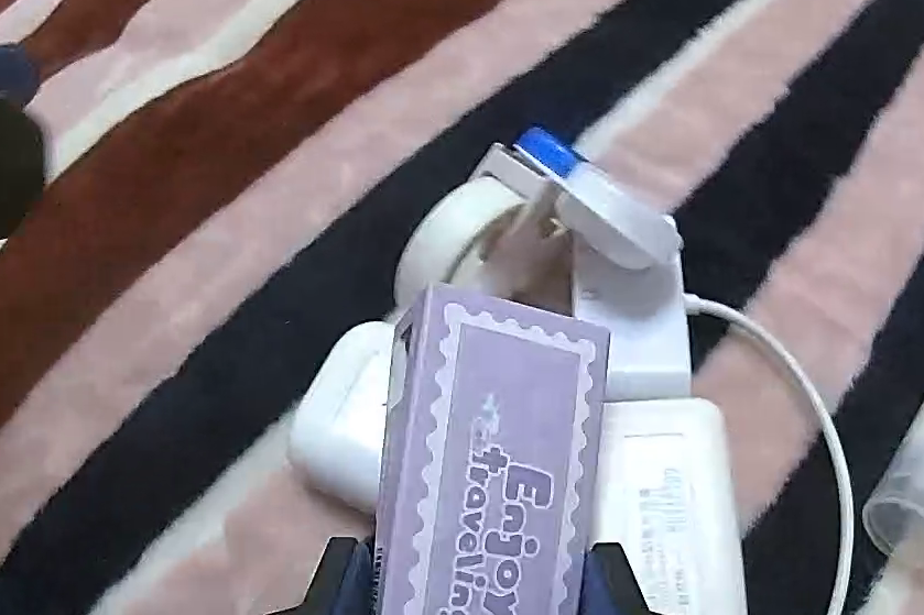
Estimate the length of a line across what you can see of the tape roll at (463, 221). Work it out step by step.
Actual span ≈ 3.3 cm
Edges: (394, 292), (501, 184)
Span in the image = √((501 − 394)² + (292 − 184)²) = 152 px
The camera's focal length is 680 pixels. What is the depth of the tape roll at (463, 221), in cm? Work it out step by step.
Depth = focal length × actual span ÷ span in the image = 680 × 3.3 ÷ 152 = 14.8 cm
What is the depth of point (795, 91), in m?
0.192
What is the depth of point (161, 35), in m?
0.239
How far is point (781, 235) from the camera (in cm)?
16.9
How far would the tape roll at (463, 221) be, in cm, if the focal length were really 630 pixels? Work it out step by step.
Depth = focal length × actual span ÷ span in the image = 630 × 3.3 ÷ 152 = 13.7 cm
